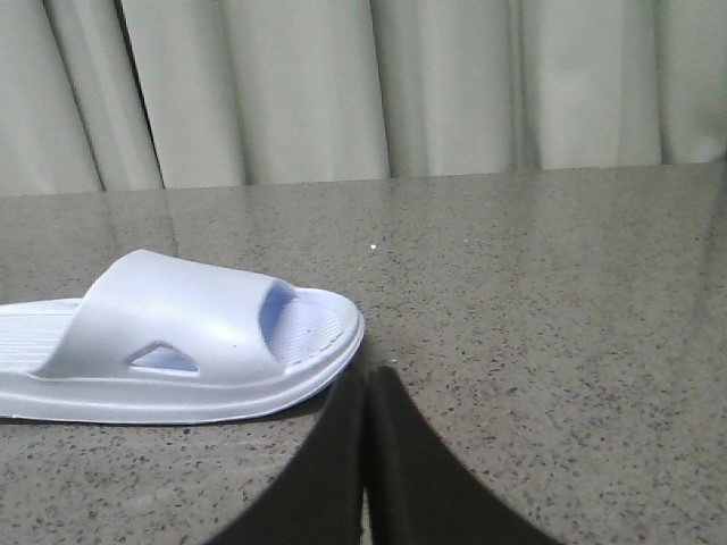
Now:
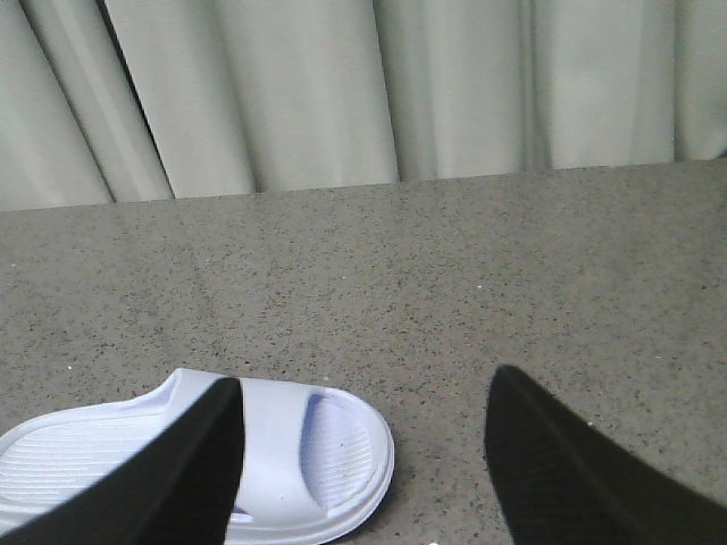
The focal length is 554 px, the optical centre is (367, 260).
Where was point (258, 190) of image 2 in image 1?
[249, 183]
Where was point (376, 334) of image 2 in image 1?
[356, 272]
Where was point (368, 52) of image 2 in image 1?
[364, 46]
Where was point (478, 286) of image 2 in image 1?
[465, 241]
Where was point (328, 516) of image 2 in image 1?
[285, 373]
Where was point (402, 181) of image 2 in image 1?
[393, 177]
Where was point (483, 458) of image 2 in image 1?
[462, 353]
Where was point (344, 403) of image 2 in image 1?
[315, 299]
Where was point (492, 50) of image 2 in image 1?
[482, 49]
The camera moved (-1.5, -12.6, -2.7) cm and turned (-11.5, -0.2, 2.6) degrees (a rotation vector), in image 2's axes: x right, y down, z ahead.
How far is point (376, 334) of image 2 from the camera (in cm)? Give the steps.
Same point in image 1: (356, 272)
Lens distortion: small
With the camera's turn undone = (356, 272) rotated by (11.5, 0.2, -2.6) degrees = (356, 160)
Disparity in y = 160 - 334 = -174 px
Pixels from centre = 160 - 260 = -100 px
Depth = (focal length * move down - pixels from centre * move ahead) / disparity = (554 * (-12.6) - (-100) * (-2.7)) / (-174) = (-6980.4 - 270) / (-174) = -7250.4 / (-174) = 41.7 cm
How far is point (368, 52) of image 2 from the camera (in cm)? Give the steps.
Same point in image 1: (364, 46)
Lens distortion: small
With the camera's turn undone = (364, 46) rotated by (11.5, 0.2, -2.6) degrees = (352, -94)
Disparity in y = -94 - 52 = -146 px
Pixels from centre = -94 - 260 = -354 px
Depth = (focal length * move down - pixels from centre * move ahead) / disparity = (554 * (-12.6) - (-354) * (-2.7)) / (-146) = (-6980.4 - 955.8) / (-146) = -7936.2 / (-146) = 54.4 cm
